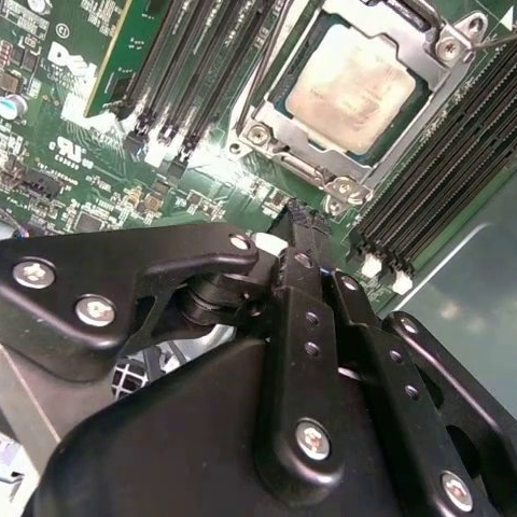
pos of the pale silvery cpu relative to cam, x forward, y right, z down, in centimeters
17.3, 3.5, -6.8
